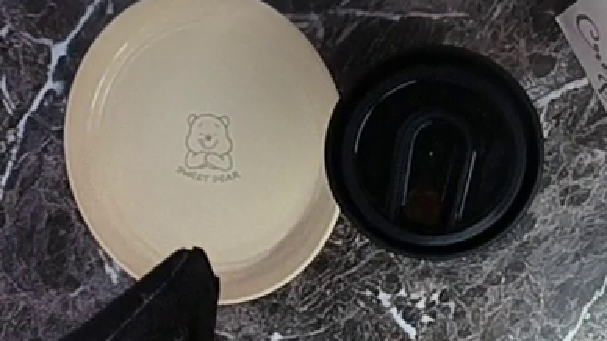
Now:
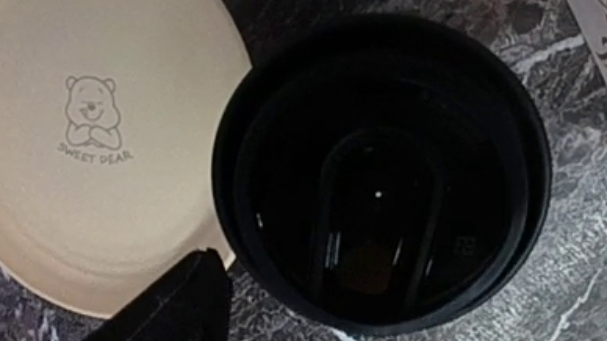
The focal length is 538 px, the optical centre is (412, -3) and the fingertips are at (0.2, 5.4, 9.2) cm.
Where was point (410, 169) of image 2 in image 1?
[450, 136]
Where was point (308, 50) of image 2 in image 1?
[384, 68]
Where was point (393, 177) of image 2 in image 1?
[440, 140]
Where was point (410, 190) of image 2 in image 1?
[452, 152]
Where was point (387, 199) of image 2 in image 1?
[436, 156]
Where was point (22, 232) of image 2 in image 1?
[140, 240]
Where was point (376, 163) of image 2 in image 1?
[429, 132]
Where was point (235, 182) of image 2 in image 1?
[343, 159]
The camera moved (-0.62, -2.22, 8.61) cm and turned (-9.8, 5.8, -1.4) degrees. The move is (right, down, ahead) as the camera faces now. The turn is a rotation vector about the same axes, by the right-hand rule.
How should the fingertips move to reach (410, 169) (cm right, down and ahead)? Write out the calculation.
In image 1: (450, 136)
Lens distortion: small
Without the rotation = (450, 136) rotated by (9.8, -5.8, 1.4) degrees = (393, 41)
Disparity in y = 41 − 169 = -128 px
Pixels from centre = 41 − (-3) = 44 px
Depth = (focal length × move down − pixels from centre × move ahead) ÷ disparity = (538 × (-2.22) − 44 × 8.61) ÷ (-128) = (-1194.36 − 378.84) ÷ (-128) = -1573.2 ÷ (-128) = 12.3 cm
Right of the camera ≈ -0.1 cm
Down from the camera ≈ 4.1 cm
From the fingertips = (right, down, depth) − fingertips = (-0.1, 4.1, 12.3) − (0.2, 5.4, 9.2) = (-0.3, -1.3, 3.1) cm
If I closed now, would that point be between the fingertips? no
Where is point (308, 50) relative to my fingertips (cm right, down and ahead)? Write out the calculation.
In image 1: (384, 68)
Lens distortion: small
Without the rotation = (384, 68) rotated by (9.8, -5.8, 1.4) degrees = (329, -26)
Disparity in y = -26 − 50 = -76 px
Pixels from centre = -26 − (-3) = -23 px
Depth = (focal length × move down − pixels from centre × move ahead) ÷ disparity = (538 × (-2.22) − (-23) × 8.61) ÷ (-76) = (-1194.36 − (-198.03)) ÷ (-76) = -996.33 ÷ (-76) = 13.1 cm
Right of the camera = (x − centre x) × depth ÷ focal length = (308 − 412) × 13.1 ÷ 538 = -2.5 cm
Down from the camera = (y − centre y) × depth ÷ focal length = (50 − (-3)) × 13.1 ÷ 538 = 1.3 cm
From the fingertips = (right, down, depth) − fingertips = (-2.5, 1.3, 13.1) − (0.2, 5.4, 9.2) = (-2.7, -4.1, 3.9) cm
If I closed now, would that point be between the fingertips? no
